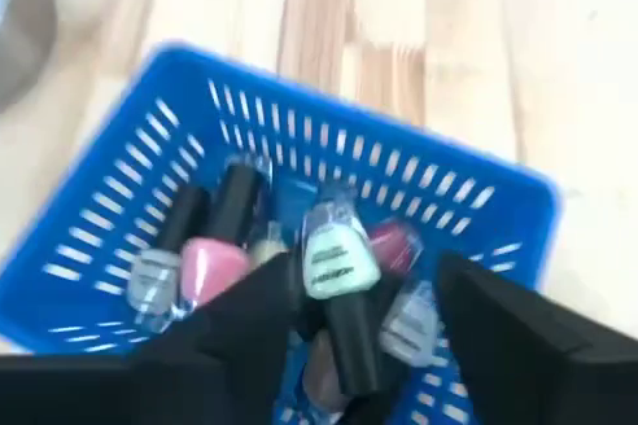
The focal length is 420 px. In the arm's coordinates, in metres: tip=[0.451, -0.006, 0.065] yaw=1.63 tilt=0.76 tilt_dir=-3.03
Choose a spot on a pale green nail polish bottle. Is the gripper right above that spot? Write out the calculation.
Pale green nail polish bottle: pixel (341, 261)
Where the gripper would land: (367, 289)
Offset right in the image ≈ -0.009 m
Offset up in the image ≈ 0.009 m
Image right, in the arm's axes = (cos(yaw), sin(yaw)) = (cos(1.63), sin(1.63)) = (-0.059, 0.998)
Image up, in the arm's axes = (-sin(yaw), cos(yaw)) = (-0.998, -0.059)
Move = offset right × image right + offset up × image up = -0.009 × (-0.059, 0.998) + 0.009 × (-0.998, -0.059) = (-0.008, -0.010) m
Goal = tip + move = (0.451, -0.006) + (-0.008, -0.010) = (0.443, -0.016) m
Length of the move = √((-0.008)² + (-0.010)²) = 0.013 m
Lined up (within 0.02 m)? 0.013 < 0.02, so yes
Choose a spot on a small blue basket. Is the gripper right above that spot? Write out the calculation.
Small blue basket: pixel (95, 229)
Where the gripper would land: (367, 289)
Offset right in the image ≈ -0.097 m
Offset up in the image ≈ 0.023 m
Image right, in the arm's axes = (cos(yaw), sin(yaw)) = (cos(1.63), sin(1.63)) = (-0.059, 0.998)
Image up, in the arm's axes = (-sin(yaw), cos(yaw)) = (-0.998, -0.059)
Move = offset right × image right + offset up × image up = -0.097 × (-0.059, 0.998) + 0.023 × (-0.998, -0.059) = (-0.017, -0.098) m
Goal = tip + move = (0.451, -0.006) + (-0.017, -0.098) = (0.434, -0.104) m
Length of the move = √((-0.017)² + (-0.098)²) = 0.099 m
Lined up (within 0.02 m)? 0.099 ≥ 0.02, so no
